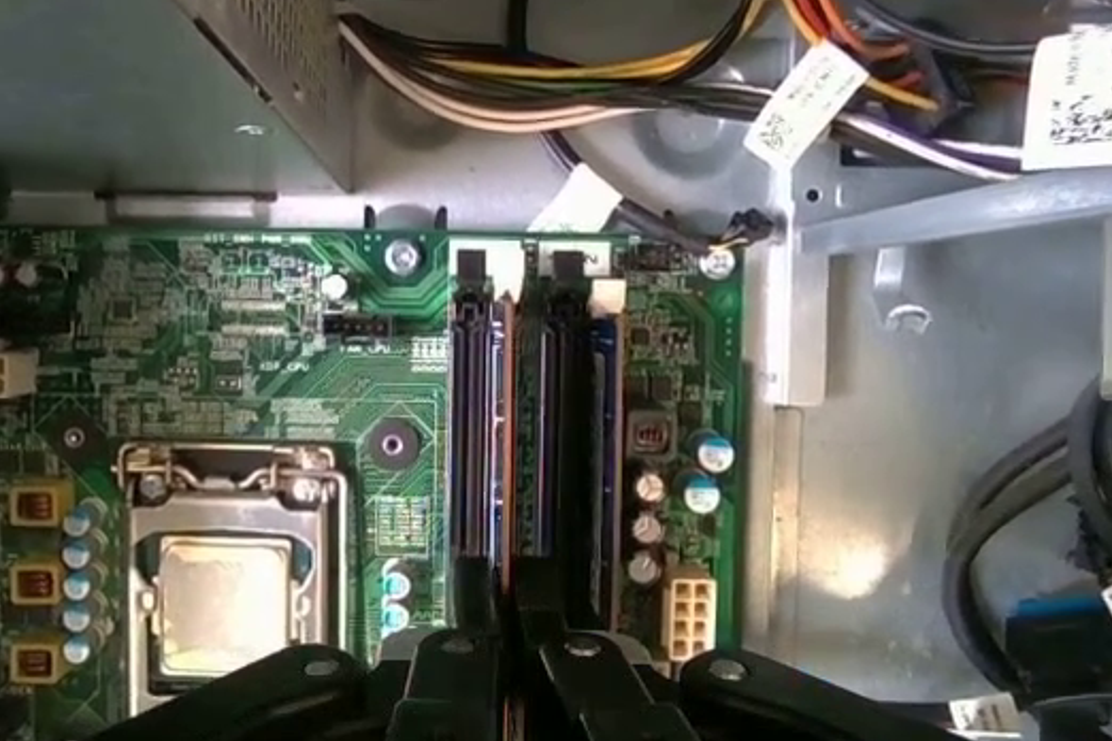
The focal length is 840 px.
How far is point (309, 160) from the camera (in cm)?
15.2
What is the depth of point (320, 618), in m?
0.194
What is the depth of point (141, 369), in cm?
19.7
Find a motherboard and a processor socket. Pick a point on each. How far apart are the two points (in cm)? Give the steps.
Motherboard: at (77, 471), depth ≈ 19.7 cm
Processor socket: at (237, 533), depth ≈ 19.4 cm
Difference in the image plane ≈ 4.1 cm
Depth difference = 19.7 - 19.4 = 0.3 cm
Total distance = sqrt(difference in the image plane^2 + depth difference^2) = sqrt(4.1^2 + 0.3^2) = 4.1 cm
